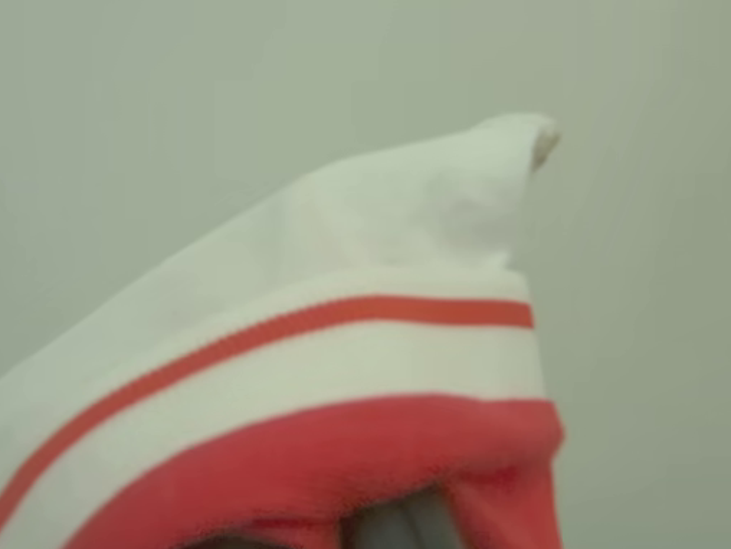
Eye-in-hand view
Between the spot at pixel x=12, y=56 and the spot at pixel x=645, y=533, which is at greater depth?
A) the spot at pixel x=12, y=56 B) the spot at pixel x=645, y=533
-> B
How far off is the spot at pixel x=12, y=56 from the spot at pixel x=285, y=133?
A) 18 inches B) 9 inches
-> B
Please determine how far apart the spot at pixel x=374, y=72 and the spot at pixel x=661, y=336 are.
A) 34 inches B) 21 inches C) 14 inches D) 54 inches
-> C
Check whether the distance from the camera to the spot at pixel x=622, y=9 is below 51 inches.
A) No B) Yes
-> B
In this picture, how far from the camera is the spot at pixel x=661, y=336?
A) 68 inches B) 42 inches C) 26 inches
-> C
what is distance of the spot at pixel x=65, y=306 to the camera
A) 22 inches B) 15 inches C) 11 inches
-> A
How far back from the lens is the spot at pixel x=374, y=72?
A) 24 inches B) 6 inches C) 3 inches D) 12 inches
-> A
